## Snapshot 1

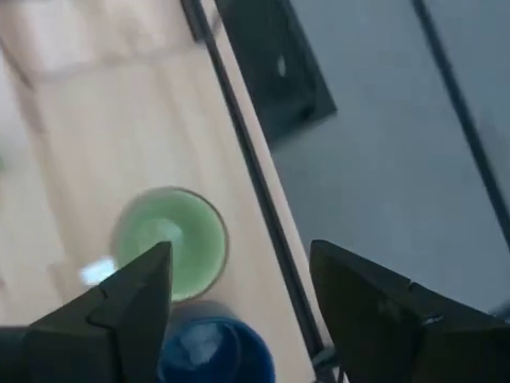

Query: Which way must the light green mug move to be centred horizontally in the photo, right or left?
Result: Right.
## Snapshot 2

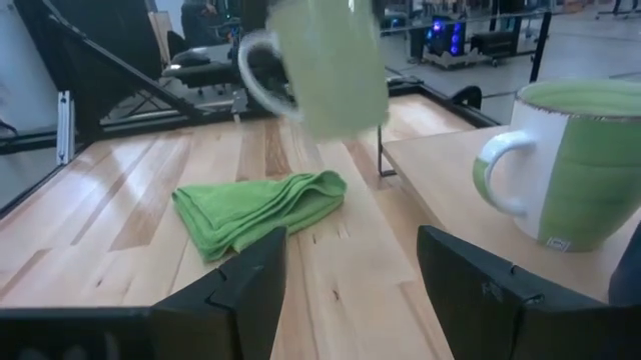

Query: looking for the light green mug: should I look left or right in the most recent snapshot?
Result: Right.
